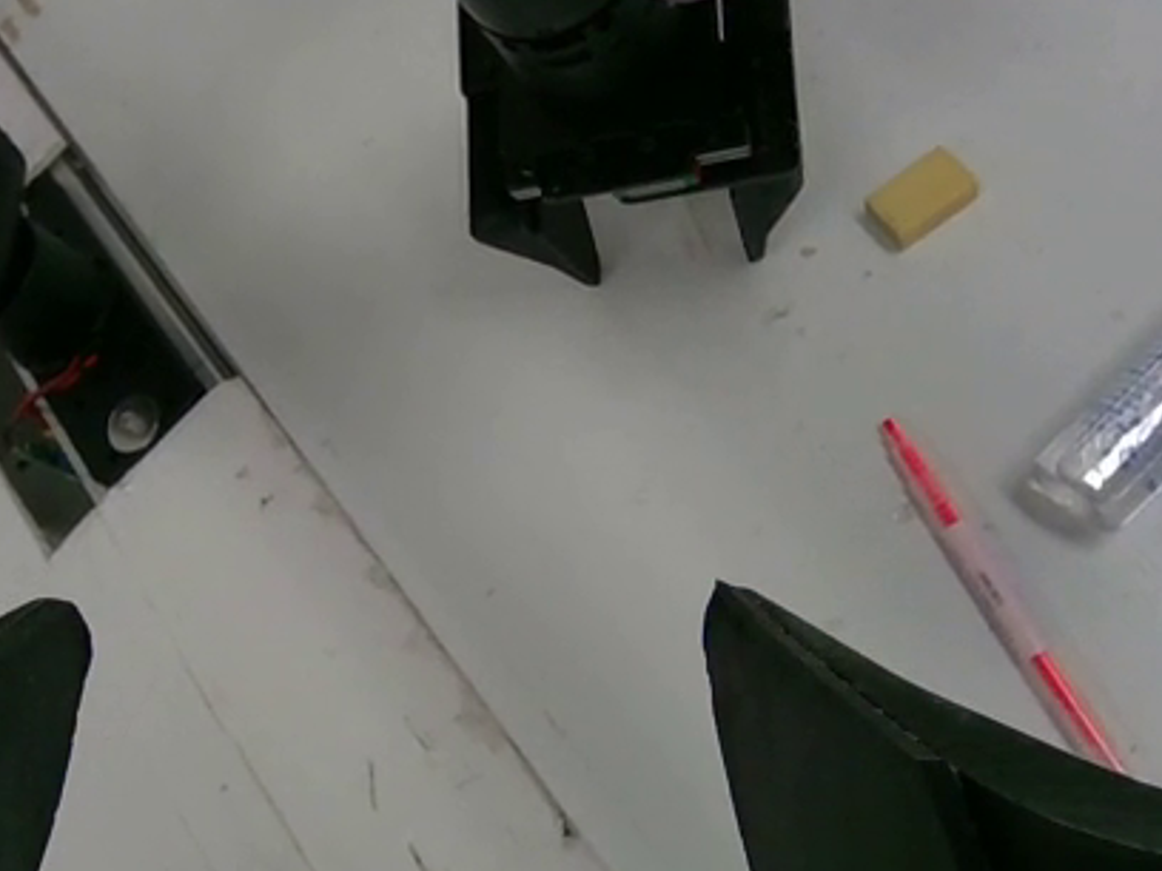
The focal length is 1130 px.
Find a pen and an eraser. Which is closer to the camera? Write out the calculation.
Pen: at (981, 570), depth ≈ 36.4 cm
Eraser: at (935, 186), depth ≈ 40.2 cm
Depths: 36.4 < 40.2
Answer: pen
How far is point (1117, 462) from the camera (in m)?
0.34
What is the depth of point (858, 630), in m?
0.38
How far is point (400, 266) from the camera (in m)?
0.51
